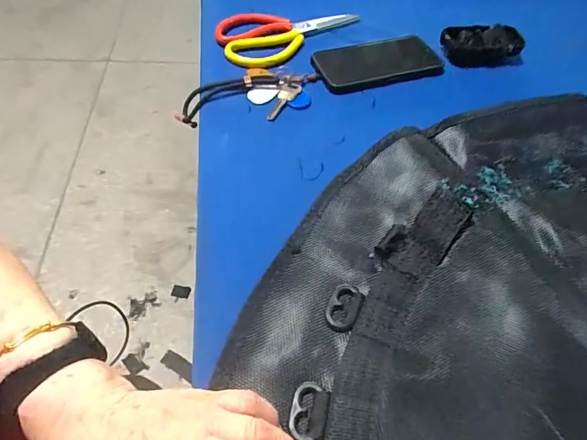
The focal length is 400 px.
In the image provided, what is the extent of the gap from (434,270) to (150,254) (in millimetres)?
986

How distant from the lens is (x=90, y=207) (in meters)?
1.26

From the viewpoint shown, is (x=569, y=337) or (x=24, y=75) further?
(x=24, y=75)

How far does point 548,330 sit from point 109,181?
1.32 m

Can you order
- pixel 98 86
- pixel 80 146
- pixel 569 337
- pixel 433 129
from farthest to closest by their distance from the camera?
1. pixel 98 86
2. pixel 80 146
3. pixel 433 129
4. pixel 569 337

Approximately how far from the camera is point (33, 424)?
24.2 cm

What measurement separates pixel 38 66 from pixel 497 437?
2042 millimetres

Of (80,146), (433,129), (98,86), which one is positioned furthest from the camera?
(98,86)

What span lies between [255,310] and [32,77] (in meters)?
1.82

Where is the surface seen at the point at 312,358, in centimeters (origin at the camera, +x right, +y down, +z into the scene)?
(1.5, 10.7, 30.6)

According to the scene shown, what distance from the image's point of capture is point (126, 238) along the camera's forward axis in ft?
3.95

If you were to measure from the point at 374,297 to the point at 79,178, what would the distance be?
128.9cm

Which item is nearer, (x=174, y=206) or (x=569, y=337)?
(x=569, y=337)

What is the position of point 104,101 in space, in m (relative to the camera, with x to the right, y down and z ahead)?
(-0.755, -0.475, 1.587)

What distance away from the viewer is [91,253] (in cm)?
117.0

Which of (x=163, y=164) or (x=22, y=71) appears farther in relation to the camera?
(x=22, y=71)

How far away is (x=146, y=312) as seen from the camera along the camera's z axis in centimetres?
107.6

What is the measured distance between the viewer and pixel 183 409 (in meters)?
0.25

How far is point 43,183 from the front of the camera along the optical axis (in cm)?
133.6

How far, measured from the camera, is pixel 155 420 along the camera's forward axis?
239 millimetres

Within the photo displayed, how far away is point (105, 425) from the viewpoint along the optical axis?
0.783ft

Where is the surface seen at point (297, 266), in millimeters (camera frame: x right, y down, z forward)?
(3, 41, 351)

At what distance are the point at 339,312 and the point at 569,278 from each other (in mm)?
217
